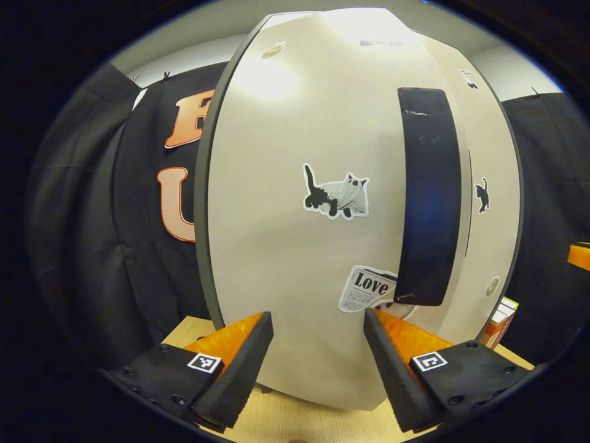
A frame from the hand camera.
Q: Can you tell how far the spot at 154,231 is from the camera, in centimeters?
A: 67.0 cm.
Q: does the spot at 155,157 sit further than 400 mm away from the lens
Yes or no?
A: Yes.
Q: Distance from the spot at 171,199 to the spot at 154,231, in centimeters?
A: 18.6 cm.
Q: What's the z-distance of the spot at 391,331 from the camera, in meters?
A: 0.095 m.
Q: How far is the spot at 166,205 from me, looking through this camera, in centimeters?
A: 64.5 cm.
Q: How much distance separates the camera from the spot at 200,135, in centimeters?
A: 61.6 cm.
